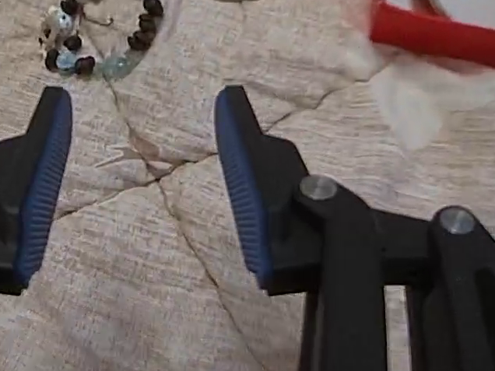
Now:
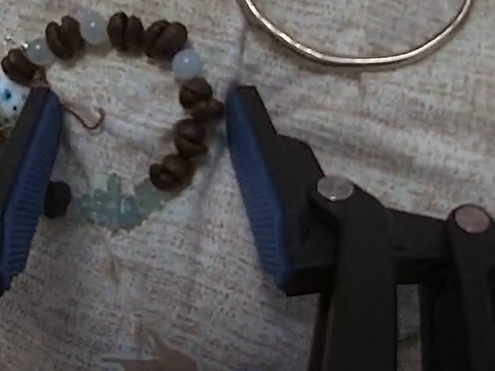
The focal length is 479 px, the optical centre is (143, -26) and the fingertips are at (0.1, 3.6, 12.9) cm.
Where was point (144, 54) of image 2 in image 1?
out of view
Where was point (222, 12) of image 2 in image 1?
out of view
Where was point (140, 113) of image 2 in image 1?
[129, 19]
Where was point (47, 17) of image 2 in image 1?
out of view
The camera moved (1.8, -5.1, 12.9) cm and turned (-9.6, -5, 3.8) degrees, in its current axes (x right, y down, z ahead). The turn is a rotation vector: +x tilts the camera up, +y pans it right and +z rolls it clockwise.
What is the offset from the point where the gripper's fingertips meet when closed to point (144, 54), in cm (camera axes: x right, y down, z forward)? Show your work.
Same point in image 1: out of view, so can't triangulate
Depth ≈ 11.6 cm
Right of the camera = (x − centre x) × depth / focal length = (144 − 143) × 11.6 / 479 = 0.0 cm
Down from the camera = (y − centre y) × depth / focal length = (54 − (-26)) × 11.6 / 479 = 1.9 cm
Offset = (right, down, depth) − fingertips = (0.0, 1.9, 11.6) − (0.1, 3.6, 12.9) = (-0.1, -1.7, -1.3) cm
Between the fingers? no
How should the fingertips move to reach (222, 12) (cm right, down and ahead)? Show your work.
Same point in image 1: out of view, so can't triangulate
Depth ≈ 11.3 cm
Right of the camera = (x − centre x) × depth / focal length = (222 − 143) × 11.3 / 479 = 1.9 cm
Down from the camera = (y − centre y) × depth / focal length = (12 − (-26)) × 11.3 / 479 = 0.9 cm
Offset = (right, down, depth) − fingertips = (1.9, 0.9, 11.3) − (0.1, 3.6, 12.9) = (1.8, -2.7, -1.6) cm
Between the fingers? no
